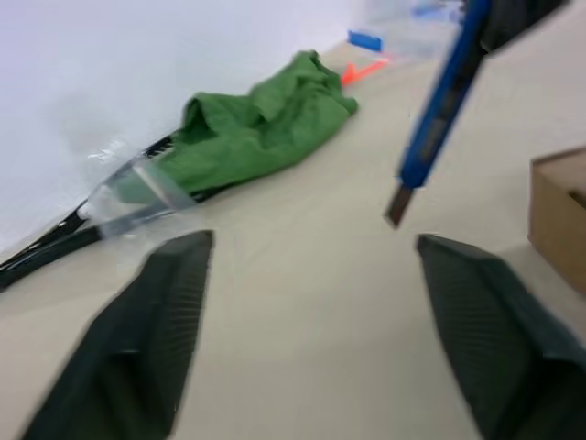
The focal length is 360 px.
Is the spot at pixel <60, 212> in front of the spot at pixel <193, 162>, as seen from the camera? Reply YES or NO. NO
How far apart are the spot at pixel <208, 214> and the spot at pixel <193, 162> in real space, point to point (cm)? Tell me briefly. Best guess: 5.8 cm.
So how far away from us is the spot at pixel <376, 68> in this picture (cm)? Answer in a sentence. The spot at pixel <376, 68> sits about 59.0 cm away.
Find the depth of the cutter @ <441, 108>. Report lengths in cm. Tell me briefly. Depth: 13.9 cm.
Pick the farther one: the spot at pixel <208, 214> or the spot at pixel <556, 182>. Answer in a sentence. The spot at pixel <208, 214> is deeper.
Find the distance between the spot at pixel <148, 294> and the camera. Report lengths in cm. Answer in a sentence. The camera is 6.5 cm from the spot at pixel <148, 294>.
